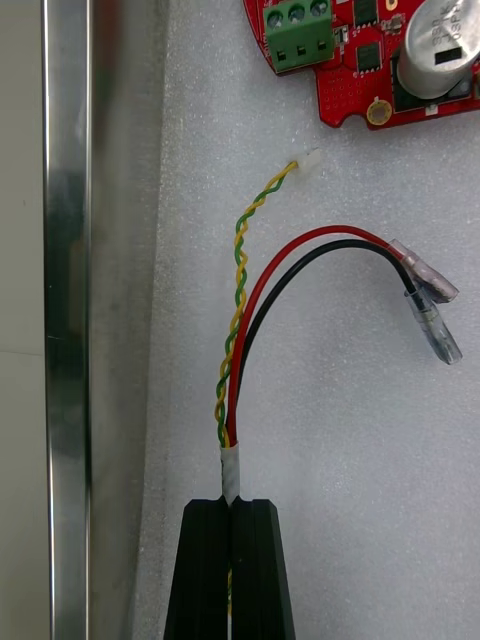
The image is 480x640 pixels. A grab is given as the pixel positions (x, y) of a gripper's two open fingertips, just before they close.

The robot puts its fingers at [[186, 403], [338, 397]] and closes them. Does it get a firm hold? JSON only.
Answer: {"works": false, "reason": "slips"}

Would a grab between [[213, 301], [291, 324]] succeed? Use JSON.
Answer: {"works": true}

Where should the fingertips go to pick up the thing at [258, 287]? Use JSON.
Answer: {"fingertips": [[205, 313], [293, 335]]}

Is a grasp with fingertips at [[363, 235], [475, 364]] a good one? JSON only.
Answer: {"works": false, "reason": "slips"}

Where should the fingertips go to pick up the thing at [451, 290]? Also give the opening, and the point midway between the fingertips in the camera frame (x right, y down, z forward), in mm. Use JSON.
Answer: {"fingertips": [[367, 344], [459, 241]], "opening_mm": 38, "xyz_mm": [51, -7, 110]}

